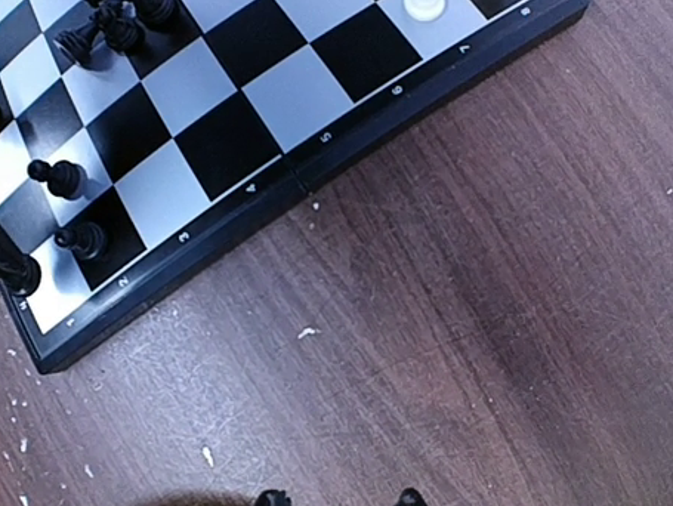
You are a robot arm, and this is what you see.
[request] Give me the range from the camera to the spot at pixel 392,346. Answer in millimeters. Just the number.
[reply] 189
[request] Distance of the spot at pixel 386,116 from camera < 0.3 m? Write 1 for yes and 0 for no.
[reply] 1
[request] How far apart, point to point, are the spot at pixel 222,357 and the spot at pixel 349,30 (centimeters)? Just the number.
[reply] 13.8
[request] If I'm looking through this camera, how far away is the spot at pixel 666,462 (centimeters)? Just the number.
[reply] 17.2
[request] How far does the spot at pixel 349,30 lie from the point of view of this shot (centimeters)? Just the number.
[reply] 18.1
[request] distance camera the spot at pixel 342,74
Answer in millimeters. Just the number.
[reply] 180
